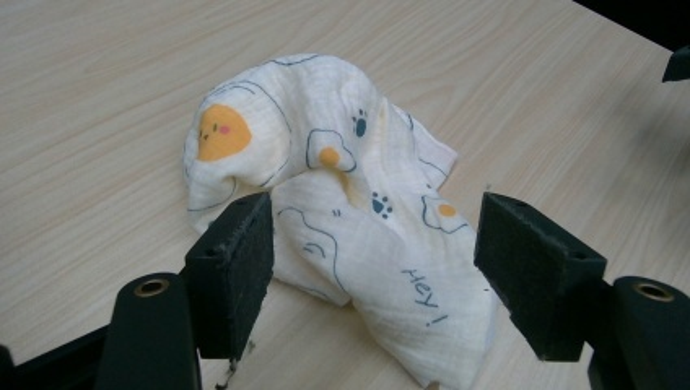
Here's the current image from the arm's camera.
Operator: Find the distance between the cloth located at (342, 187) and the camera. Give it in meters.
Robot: 0.165 m.
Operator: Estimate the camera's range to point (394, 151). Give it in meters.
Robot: 0.213 m.
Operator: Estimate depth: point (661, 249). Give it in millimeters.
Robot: 219 mm.
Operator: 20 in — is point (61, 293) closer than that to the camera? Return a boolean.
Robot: True
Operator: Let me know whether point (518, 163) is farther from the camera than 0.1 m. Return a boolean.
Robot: True
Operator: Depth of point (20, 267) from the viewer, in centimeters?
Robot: 17.3 cm.
